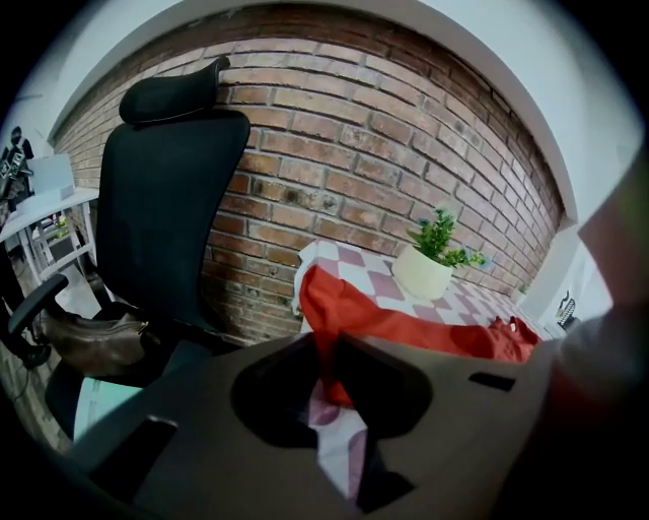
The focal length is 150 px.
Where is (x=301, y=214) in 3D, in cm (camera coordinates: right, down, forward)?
(-6.2, -11.7, 38.9)

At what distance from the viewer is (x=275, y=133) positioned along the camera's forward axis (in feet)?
0.977

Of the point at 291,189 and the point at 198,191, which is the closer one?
the point at 198,191

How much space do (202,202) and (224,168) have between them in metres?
0.079

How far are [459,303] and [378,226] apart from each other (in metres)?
0.292

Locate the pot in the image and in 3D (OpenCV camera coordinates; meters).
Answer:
[422, 277], at (0.184, 0.035, 0.261)

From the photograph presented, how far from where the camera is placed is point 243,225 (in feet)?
1.308

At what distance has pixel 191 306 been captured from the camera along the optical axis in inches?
10.69

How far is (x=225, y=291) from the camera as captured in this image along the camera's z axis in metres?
0.499

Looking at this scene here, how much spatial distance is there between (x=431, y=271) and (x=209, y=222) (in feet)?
1.427

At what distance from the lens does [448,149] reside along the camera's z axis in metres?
0.298

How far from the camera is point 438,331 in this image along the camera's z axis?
0.570 feet

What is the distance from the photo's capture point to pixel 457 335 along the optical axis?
0.543 ft

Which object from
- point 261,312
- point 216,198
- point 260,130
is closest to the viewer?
point 216,198

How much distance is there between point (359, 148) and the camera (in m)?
0.316

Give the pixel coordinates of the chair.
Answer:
[171,203]

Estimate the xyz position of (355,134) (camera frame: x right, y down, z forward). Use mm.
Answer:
(71, -296, 301)

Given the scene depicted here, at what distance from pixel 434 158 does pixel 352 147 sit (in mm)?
227

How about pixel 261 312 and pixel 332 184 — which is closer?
pixel 332 184

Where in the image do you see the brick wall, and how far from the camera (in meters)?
[407,151], 0.313 meters
